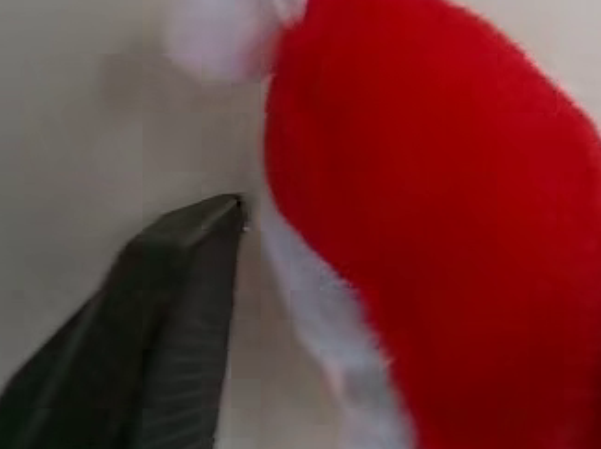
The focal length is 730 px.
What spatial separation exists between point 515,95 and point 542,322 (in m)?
0.023

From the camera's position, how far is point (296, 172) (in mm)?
81

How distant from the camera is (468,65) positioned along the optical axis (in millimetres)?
73

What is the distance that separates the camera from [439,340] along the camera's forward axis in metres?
0.073

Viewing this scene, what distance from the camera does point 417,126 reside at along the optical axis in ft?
0.231

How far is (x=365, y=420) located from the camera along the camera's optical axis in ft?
0.261

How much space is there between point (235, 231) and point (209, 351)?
0.015 m

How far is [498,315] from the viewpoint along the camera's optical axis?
7.0cm

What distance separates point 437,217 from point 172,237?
0.028 m

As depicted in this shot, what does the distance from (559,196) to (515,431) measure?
0.91 inches

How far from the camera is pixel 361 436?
81 mm

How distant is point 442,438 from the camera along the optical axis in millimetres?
74

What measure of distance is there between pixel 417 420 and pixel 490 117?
0.031 metres

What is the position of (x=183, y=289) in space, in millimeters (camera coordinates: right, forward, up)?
(-11, 71, -6)

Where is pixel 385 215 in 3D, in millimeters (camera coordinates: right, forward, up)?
(9, 73, 1)

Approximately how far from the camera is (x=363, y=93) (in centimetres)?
7.3

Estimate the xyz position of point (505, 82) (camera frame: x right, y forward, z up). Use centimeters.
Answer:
(2.1, 7.4, 1.5)
